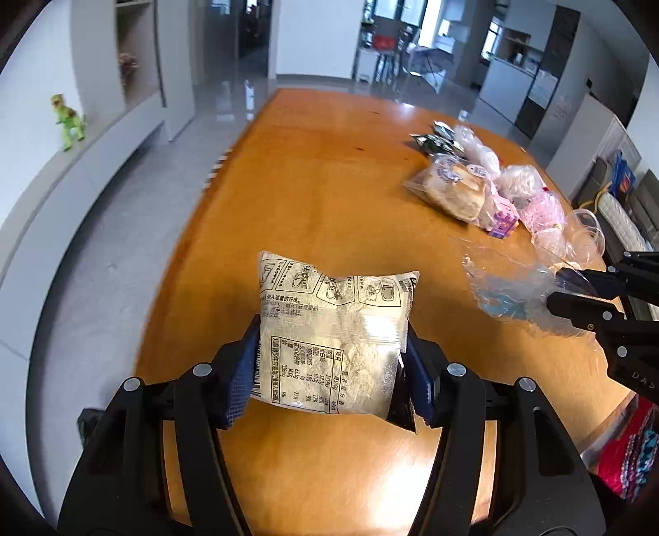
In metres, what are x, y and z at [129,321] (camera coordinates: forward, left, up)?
(0.551, 0.573, -0.161)

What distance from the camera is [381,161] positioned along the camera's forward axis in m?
0.33

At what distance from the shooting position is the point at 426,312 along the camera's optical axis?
0.20m

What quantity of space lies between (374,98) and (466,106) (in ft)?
10.64

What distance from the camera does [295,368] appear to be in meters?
0.09

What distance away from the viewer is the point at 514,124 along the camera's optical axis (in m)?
2.50

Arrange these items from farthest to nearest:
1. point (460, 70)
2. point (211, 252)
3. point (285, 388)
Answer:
point (460, 70)
point (211, 252)
point (285, 388)

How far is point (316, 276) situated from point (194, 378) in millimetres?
59

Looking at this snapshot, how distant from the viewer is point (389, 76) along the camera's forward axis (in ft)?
8.49

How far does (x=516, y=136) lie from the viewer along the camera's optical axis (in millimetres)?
2342

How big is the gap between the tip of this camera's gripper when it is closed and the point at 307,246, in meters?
0.11

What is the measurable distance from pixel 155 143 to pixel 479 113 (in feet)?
11.95

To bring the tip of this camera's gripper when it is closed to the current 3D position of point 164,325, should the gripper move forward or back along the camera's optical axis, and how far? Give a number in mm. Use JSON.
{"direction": "forward", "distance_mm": 32}

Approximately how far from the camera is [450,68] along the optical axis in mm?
3146

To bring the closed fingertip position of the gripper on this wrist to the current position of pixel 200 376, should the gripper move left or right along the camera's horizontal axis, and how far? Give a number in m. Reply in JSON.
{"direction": "left", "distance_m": 0.041}

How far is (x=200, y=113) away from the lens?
133.8 centimetres

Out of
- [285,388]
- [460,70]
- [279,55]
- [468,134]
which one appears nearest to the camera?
[285,388]

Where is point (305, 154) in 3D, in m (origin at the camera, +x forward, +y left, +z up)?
(0.315, 0.033, 0.145)

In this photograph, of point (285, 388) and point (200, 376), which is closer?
point (200, 376)

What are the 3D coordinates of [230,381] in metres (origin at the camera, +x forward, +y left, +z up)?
(0.069, 0.031, -0.036)

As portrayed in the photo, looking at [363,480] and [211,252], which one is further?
[211,252]

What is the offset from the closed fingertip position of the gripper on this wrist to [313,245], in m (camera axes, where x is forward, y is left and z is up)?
(0.096, 0.015, 0.052)

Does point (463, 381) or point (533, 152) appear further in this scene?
point (533, 152)

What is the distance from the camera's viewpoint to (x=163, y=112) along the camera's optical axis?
919 mm

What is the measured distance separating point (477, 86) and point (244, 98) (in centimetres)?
449.1

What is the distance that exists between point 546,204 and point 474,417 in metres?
0.37

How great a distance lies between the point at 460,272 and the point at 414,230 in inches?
2.57
